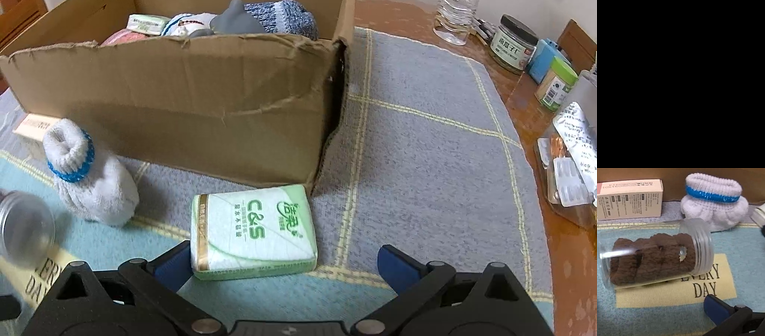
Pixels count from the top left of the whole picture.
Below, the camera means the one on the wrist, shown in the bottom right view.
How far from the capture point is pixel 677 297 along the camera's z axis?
15.2 cm

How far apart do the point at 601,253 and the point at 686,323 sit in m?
0.092

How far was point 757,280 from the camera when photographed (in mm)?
179

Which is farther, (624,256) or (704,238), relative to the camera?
(704,238)

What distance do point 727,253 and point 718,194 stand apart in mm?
66

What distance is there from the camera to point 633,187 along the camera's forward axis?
0.547 feet

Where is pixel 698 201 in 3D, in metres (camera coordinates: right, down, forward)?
(0.020, -0.053, 0.174)

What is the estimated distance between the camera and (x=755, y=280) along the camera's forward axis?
17.8 cm

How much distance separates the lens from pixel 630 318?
134 mm

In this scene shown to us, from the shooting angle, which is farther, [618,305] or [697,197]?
[697,197]

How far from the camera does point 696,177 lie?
169 mm

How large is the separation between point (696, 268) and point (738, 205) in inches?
3.63

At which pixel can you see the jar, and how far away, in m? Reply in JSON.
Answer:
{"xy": [654, 255], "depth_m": 0.129}

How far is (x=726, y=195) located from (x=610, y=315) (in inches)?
6.26

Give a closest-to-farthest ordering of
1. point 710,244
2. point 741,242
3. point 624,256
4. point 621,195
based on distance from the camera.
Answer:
1. point 624,256
2. point 710,244
3. point 621,195
4. point 741,242

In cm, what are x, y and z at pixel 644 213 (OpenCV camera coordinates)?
(-4.1, -4.5, 19.1)

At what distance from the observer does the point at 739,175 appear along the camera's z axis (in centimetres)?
19.5

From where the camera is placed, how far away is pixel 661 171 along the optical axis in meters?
0.173
